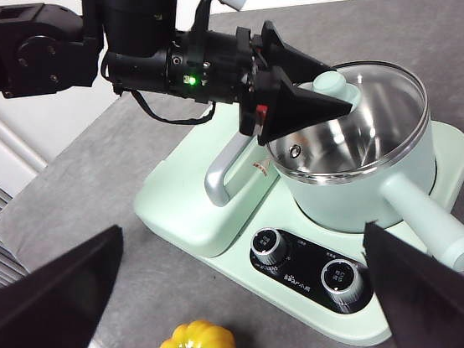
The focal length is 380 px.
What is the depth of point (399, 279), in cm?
9.8
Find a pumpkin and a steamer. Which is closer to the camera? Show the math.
Pumpkin: pixel (198, 336), depth ~ 37.5 cm
Steamer: pixel (362, 181), depth ~ 31.5 cm
Compare the depths: 31.5 < 37.5
Closer: steamer
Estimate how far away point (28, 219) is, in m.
0.749
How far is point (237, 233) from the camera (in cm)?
43.3
